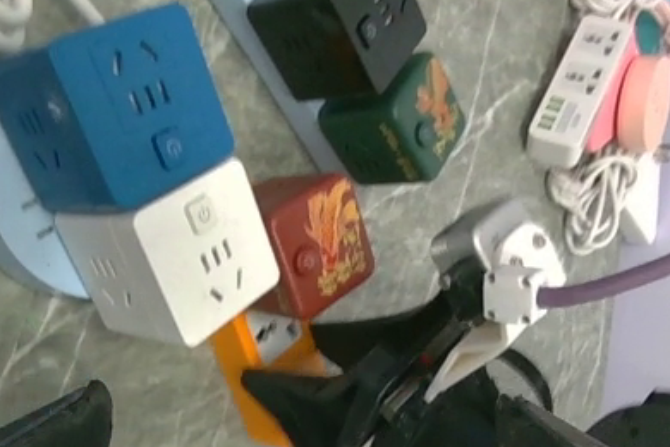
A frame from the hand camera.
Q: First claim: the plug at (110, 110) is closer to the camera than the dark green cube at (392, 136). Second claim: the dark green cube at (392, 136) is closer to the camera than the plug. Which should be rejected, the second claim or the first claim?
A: The second claim.
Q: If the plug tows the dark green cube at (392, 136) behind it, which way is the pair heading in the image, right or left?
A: Left.
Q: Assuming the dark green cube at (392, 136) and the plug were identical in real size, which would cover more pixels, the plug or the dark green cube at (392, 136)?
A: The plug.
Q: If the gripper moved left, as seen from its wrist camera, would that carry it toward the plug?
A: Yes.
